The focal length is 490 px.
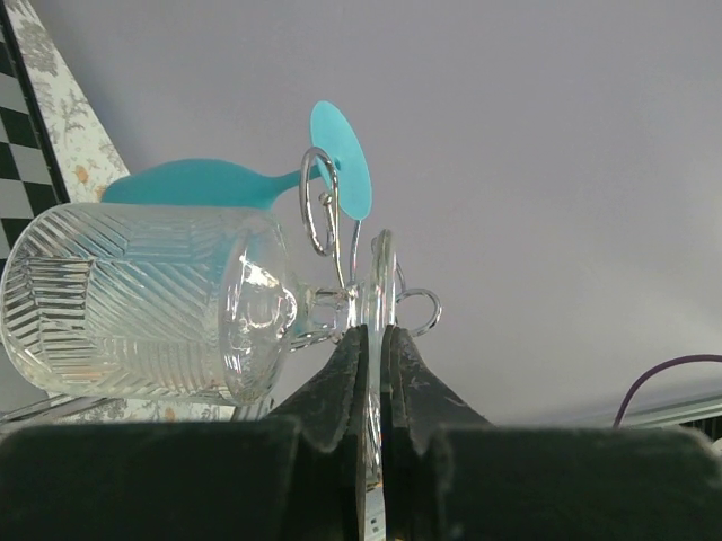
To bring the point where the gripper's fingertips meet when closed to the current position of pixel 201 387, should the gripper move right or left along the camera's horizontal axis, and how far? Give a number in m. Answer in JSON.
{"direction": "left", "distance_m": 0.052}

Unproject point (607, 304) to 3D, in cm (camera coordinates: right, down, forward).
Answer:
(39.5, 5.5, 75.2)

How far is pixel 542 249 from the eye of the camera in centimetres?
71.2

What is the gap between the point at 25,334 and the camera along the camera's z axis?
0.433ft

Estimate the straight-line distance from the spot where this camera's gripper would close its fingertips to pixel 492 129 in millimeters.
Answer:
553

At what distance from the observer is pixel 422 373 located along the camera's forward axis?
10.0 centimetres

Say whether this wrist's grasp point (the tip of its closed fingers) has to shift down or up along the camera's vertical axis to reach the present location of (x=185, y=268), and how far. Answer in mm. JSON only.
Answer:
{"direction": "up", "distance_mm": 21}

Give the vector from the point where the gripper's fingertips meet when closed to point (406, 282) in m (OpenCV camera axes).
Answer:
(0.066, -0.002, 0.606)

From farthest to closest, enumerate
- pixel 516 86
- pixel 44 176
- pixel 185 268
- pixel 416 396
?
pixel 516 86 → pixel 44 176 → pixel 185 268 → pixel 416 396

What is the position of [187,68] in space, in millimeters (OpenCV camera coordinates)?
(-217, -255, 622)

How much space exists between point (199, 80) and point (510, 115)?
15.84 inches

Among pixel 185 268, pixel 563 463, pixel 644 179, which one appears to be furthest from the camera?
pixel 644 179

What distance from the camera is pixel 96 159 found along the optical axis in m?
0.60

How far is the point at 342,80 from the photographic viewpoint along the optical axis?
0.62m

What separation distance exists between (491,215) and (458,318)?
0.18m

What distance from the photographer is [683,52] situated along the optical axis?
568 millimetres

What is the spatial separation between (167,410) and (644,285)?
2.321 ft

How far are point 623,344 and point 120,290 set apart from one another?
2.740ft

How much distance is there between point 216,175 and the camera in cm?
33.0

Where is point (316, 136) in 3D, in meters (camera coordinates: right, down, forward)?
(-0.025, -0.076, 0.279)

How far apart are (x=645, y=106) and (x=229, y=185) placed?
0.55m

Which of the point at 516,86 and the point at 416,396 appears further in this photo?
the point at 516,86

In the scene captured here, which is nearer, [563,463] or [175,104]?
[563,463]

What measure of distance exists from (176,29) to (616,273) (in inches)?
27.40

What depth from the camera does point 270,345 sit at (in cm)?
14.6

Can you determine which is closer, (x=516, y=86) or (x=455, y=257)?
(x=516, y=86)

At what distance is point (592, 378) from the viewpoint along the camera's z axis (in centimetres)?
82.9
